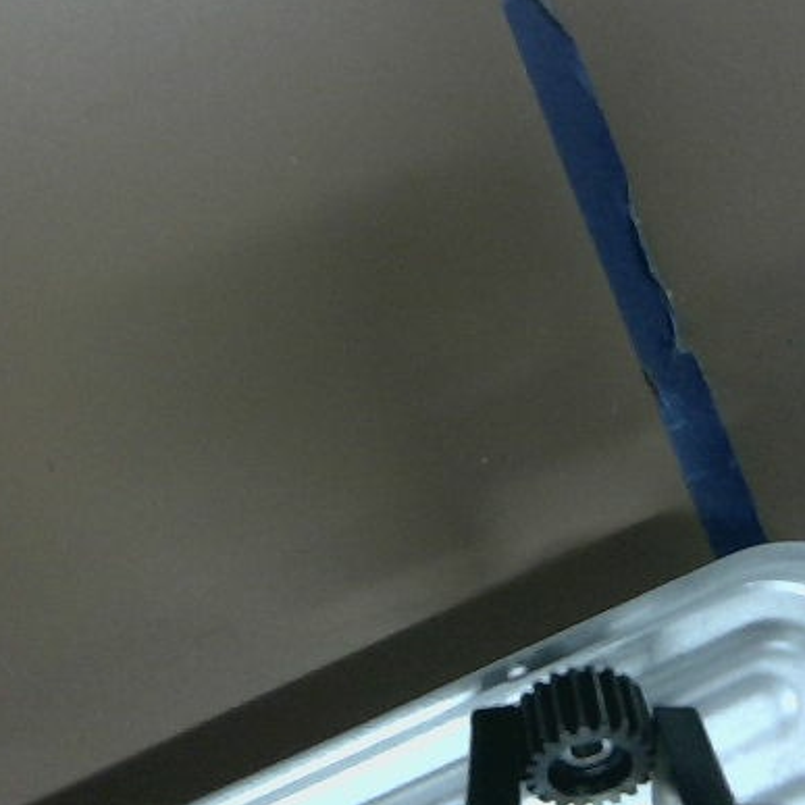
1. Report the depth value at the gear at pixel (585, 718). Report lengths in metres.
0.150 meters
2. will need to grip the gear at pixel (585, 718), how wide is it
Report lengths in metres.
0.019 meters
